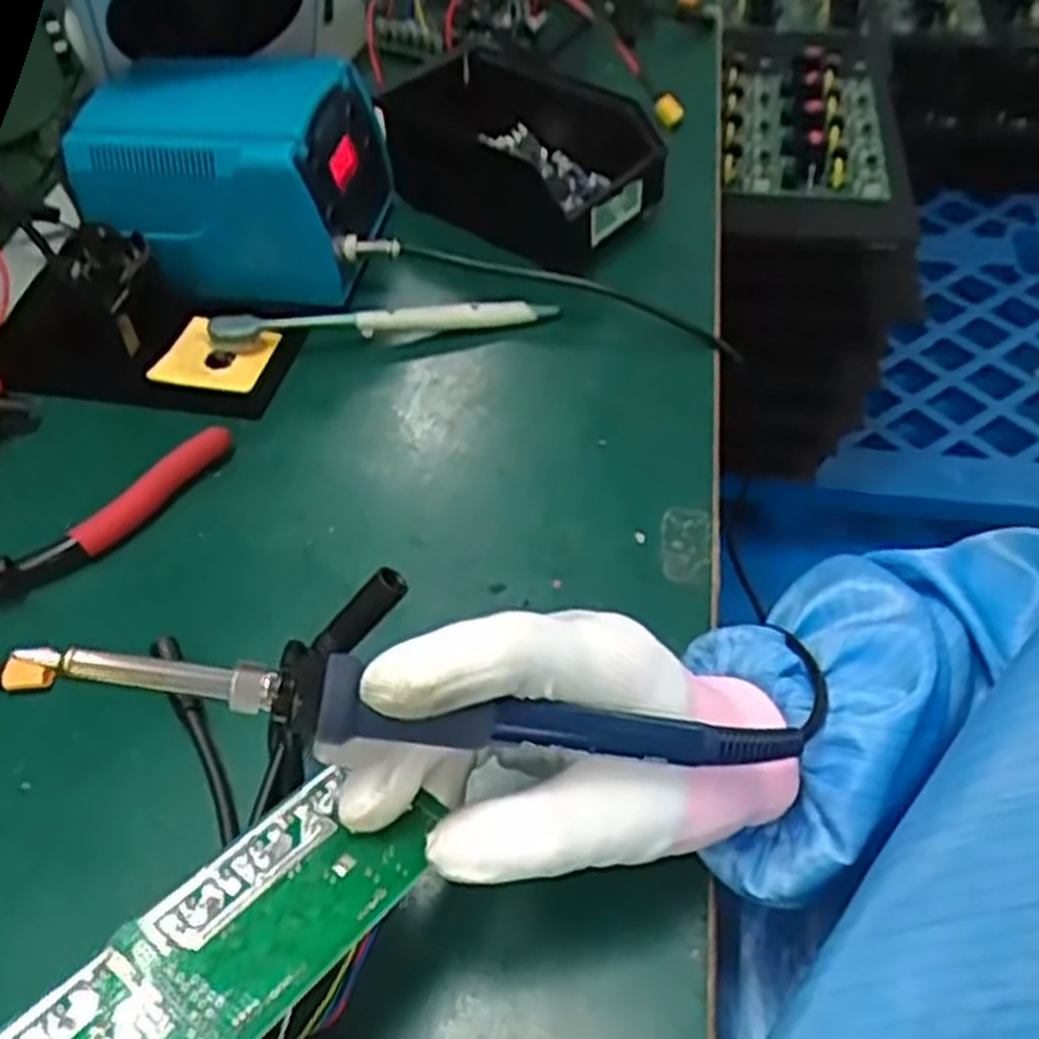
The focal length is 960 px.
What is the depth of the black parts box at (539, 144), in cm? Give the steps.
Edges: (377, 99), (655, 205)
Real size across the view ≈ 17.9 cm
Apparent size = √((655 - 377)² + (205 - 99)²) = 298 px
Distance from the camera = focal length × real size / apparent size = 960 × 17.9 / 298 = 57.7 cm
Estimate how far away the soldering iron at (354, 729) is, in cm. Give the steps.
Edges: (0, 688), (821, 673)
Real size across the view ≈ 22.2 cm
Apparent size = √((821 - 0)² + (688 - 673)²) = 821 px
Distance from the camera = focal length × real size / apparent size = 960 × 22.2 / 821 = 26.0 cm
